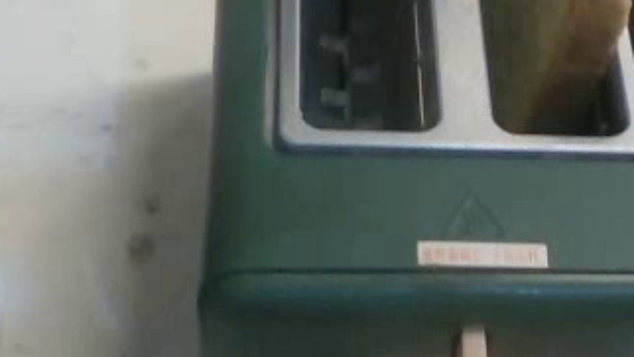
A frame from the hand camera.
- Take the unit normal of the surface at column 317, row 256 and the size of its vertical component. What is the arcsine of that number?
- 85°
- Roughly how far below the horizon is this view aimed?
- 50°
